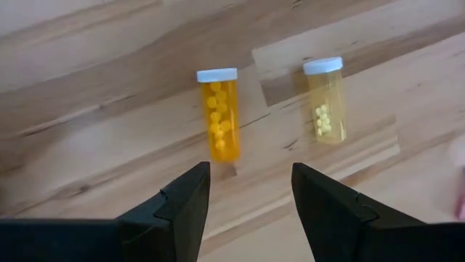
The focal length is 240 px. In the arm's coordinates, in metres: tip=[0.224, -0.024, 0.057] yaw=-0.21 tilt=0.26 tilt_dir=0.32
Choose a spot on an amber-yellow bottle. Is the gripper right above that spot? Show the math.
Amber-yellow bottle: pixel (218, 116)
Spot straight below the gripper: (229, 142)
Offset right in the image ≈ -0.007 m
Offset up in the image ≈ 0.018 m
Image right, in the arm's axes = (cos(yaw), sin(yaw)) = (cos(-0.21), sin(-0.21)) = (0.978, -0.208)
Image up, in the arm's axes = (-sin(yaw), cos(yaw)) = (0.208, 0.978)
Move = offset right · image right + offset up · image up = -0.007 · (0.978, -0.208) + 0.018 · (0.208, 0.978) = (-0.003, 0.019) m
New position = tip + move = (0.224, -0.024) + (-0.003, 0.019) = (0.221, -0.005) m
Length of the move = √((-0.003)² + 0.019²) = 0.019 m
Lined up (within 0.02 m)? 0.019 < 0.02, so yes
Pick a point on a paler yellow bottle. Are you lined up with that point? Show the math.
Paler yellow bottle: pixel (325, 101)
Spot straight below the gripper: (229, 142)
Offset right in the image ≈ 0.080 m
Offset up in the image ≈ 0.025 m
Image right, in the arm's axes = (cos(yaw), sin(yaw)) = (cos(-0.21), sin(-0.21)) = (0.978, -0.208)
Image up, in the arm's axes = (-sin(yaw), cos(yaw)) = (0.208, 0.978)
Move = offset right · image right + offset up · image up = 0.080 · (0.978, -0.208) + 0.025 · (0.208, 0.978) = (0.083, 0.008) m
New position = tip + move = (0.224, -0.024) + (0.083, 0.008) = (0.307, -0.016) m
Length of the move = √(0.083² + 0.008²) = 0.083 m
Lined up (within 0.02 m)? 0.083 ≥ 0.02, so no
